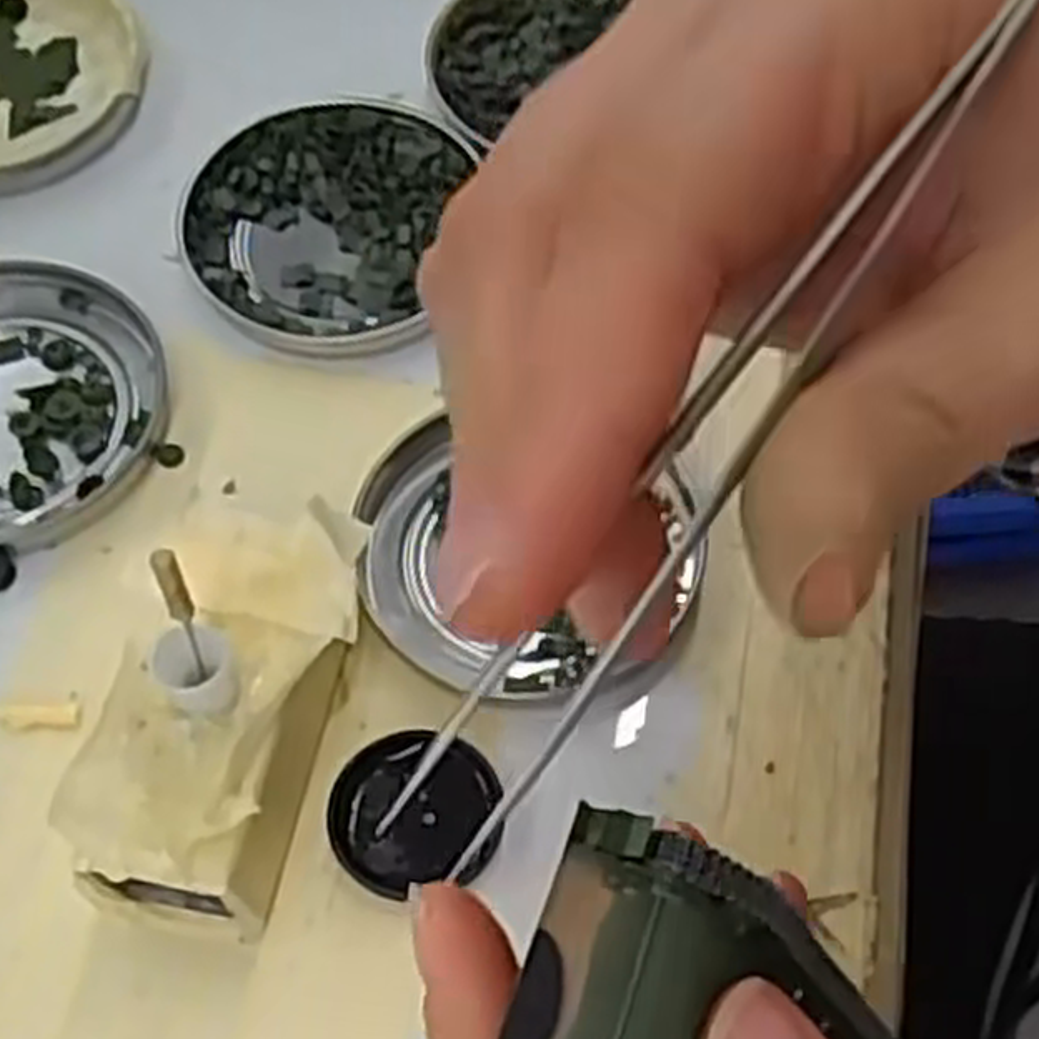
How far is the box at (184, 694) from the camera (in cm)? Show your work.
Edge pixels: (268, 515), (142, 907)
Actual size ≈ 8.4 cm
Size in pixels = sqrt((268 - 142)^2 + (907 - 515)^2) = 412 px
Focal length ≈ 1330 px
Distance = focal length * actual size / size in pixels = 1330 * 8.4 / 412 = 27.1 cm
